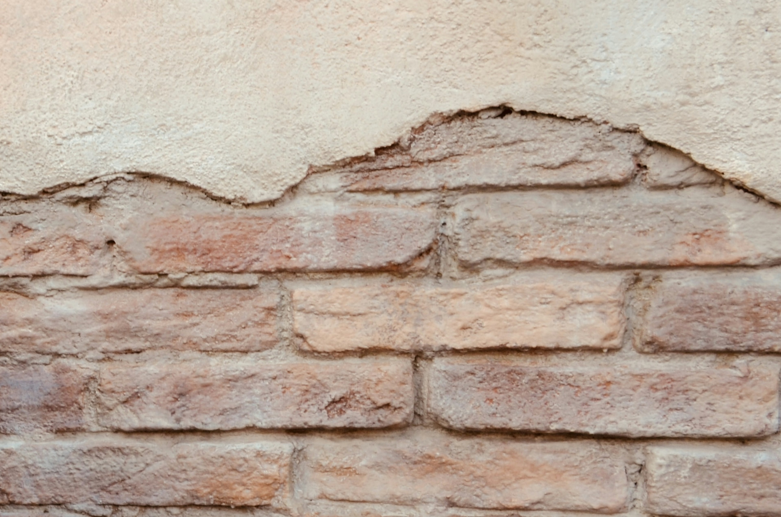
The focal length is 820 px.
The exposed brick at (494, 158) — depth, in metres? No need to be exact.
About 0.61 metres from the camera.

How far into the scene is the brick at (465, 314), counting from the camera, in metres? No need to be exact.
0.62 metres, roughly.

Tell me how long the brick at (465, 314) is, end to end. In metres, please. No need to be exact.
Around 0.25 metres, longest side.

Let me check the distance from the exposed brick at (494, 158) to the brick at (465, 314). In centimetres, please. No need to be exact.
It comes to 12 centimetres.

